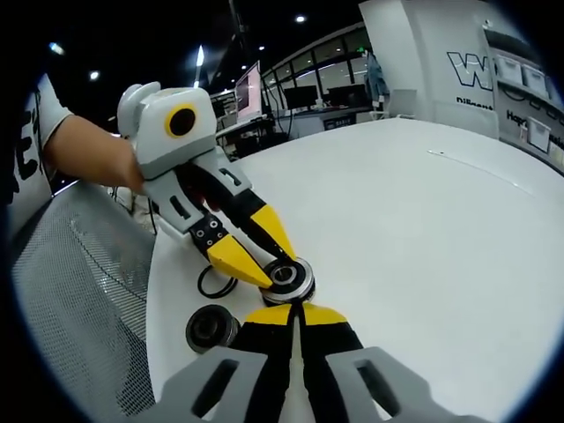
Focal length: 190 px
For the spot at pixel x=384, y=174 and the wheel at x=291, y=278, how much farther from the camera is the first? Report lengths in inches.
5.9
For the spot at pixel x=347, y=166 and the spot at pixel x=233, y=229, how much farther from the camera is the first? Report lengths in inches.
3.9
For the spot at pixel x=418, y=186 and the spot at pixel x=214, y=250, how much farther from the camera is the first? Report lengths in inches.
4.3
